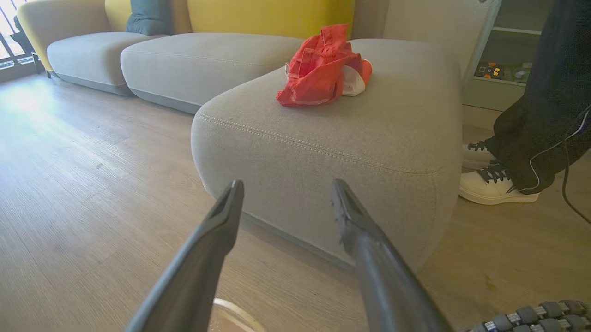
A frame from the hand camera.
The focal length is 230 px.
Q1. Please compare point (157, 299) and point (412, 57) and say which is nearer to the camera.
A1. point (157, 299)

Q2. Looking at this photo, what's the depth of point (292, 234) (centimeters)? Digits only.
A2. 50.8

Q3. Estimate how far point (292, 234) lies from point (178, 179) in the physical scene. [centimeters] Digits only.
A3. 56.3

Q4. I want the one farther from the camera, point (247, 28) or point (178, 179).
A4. point (247, 28)

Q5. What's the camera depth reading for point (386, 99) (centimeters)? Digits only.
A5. 45.3

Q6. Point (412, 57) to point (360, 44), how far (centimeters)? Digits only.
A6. 28.6

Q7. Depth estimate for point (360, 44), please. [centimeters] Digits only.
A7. 97.1

